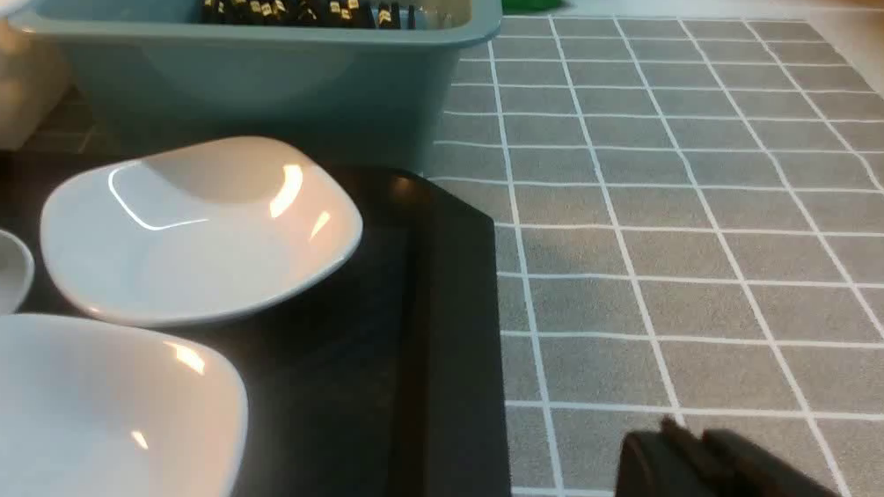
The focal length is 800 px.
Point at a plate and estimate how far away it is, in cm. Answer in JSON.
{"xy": [192, 232], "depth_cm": 36.5}
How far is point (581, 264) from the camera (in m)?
0.364
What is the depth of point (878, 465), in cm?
27.5
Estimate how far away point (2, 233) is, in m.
0.314
